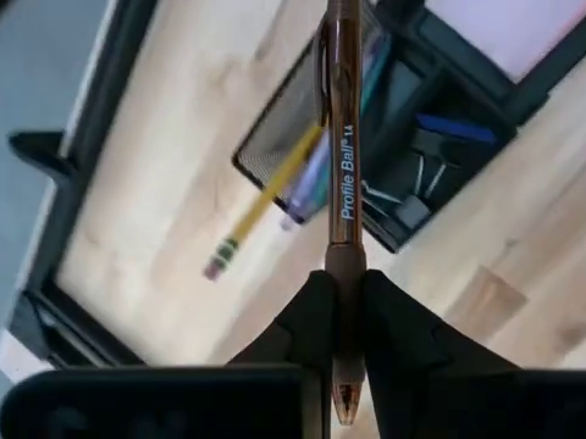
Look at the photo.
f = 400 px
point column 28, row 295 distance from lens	43.3 cm.
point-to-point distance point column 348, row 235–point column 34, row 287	44.4 cm.
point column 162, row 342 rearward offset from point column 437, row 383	34.9 cm.
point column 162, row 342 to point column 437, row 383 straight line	39.2 cm.
